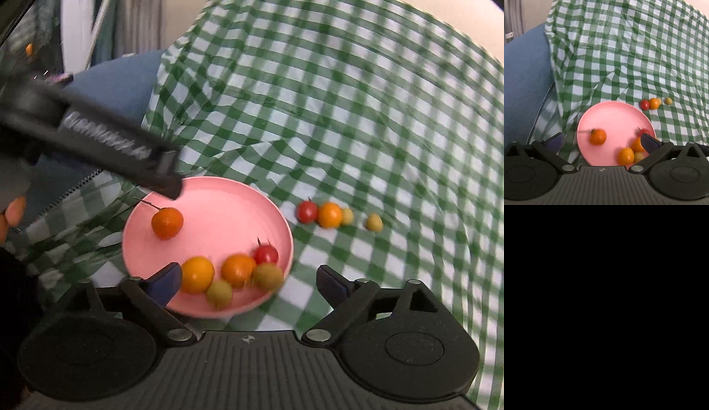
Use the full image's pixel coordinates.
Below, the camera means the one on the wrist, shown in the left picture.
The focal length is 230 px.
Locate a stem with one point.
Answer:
[149, 203]

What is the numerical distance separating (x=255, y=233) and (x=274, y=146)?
20.7 centimetres

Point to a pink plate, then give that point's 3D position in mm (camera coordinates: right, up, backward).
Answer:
(221, 201), at (-40, 13, -325)

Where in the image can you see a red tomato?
(307,211)

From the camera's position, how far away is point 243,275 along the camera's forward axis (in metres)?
0.23

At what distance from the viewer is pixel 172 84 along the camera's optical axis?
36.6cm

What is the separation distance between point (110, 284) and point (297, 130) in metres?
0.44

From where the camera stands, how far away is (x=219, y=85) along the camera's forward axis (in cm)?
46.2

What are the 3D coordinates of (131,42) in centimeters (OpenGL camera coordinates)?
(-40.4, 57.7, -57.4)

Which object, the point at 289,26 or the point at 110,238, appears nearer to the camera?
the point at 110,238

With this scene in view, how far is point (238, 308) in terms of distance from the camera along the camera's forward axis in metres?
0.21

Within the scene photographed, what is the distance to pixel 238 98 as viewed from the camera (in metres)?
0.48

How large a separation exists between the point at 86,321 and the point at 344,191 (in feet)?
1.34

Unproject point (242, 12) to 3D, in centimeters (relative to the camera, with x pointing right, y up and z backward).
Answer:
(-1.8, 49.0, -42.7)

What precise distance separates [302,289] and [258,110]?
14.92 inches

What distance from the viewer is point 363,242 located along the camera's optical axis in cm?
32.5

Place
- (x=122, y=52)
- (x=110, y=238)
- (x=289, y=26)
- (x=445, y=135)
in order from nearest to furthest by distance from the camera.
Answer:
(x=110, y=238)
(x=445, y=135)
(x=289, y=26)
(x=122, y=52)

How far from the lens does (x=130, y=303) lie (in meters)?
0.07

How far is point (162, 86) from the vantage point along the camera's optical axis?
0.34 meters

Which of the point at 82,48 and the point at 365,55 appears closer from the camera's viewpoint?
the point at 365,55
